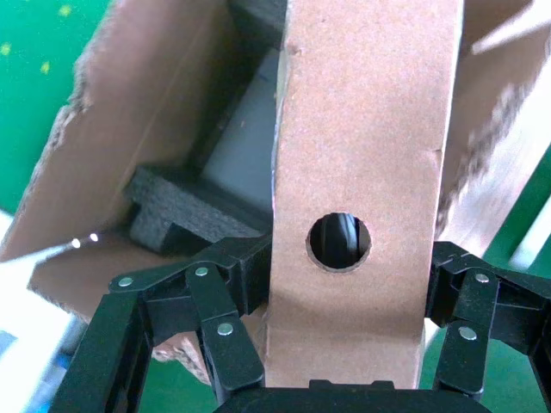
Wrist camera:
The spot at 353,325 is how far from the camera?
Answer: 119 mm
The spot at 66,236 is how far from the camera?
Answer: 406 mm
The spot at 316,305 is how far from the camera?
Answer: 120 mm
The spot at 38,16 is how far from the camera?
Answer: 529 mm
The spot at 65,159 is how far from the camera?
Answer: 346 mm
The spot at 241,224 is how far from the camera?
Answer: 456 mm
